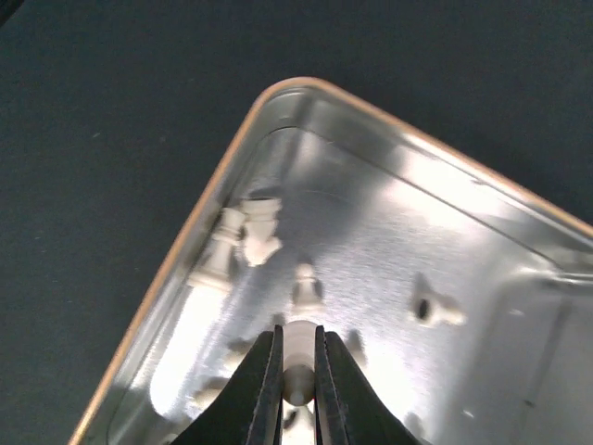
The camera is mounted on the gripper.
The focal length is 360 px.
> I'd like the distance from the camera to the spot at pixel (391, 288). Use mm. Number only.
181
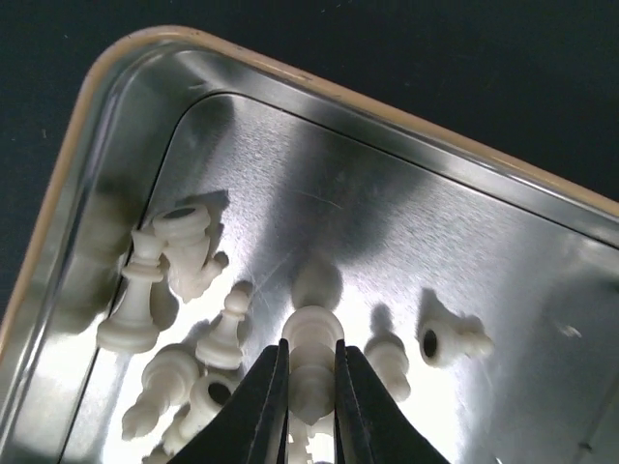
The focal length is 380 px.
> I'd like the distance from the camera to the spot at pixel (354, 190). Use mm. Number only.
131
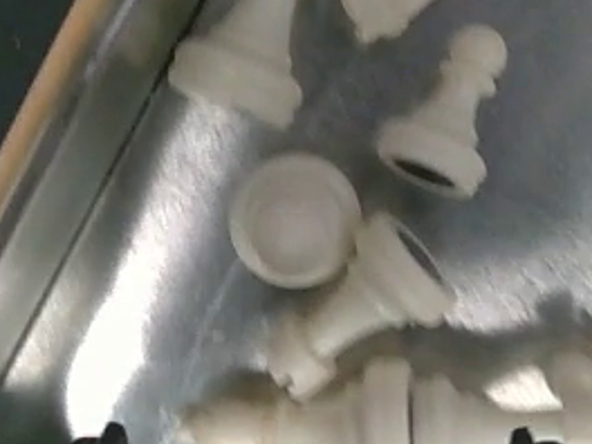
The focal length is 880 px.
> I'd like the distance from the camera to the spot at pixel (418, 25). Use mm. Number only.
135
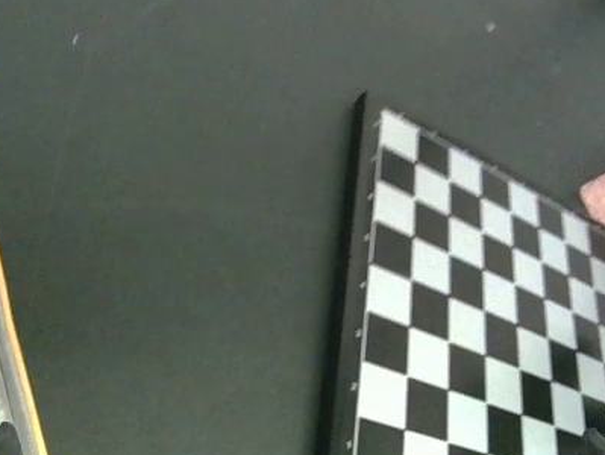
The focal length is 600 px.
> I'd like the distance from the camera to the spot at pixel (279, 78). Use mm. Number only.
412
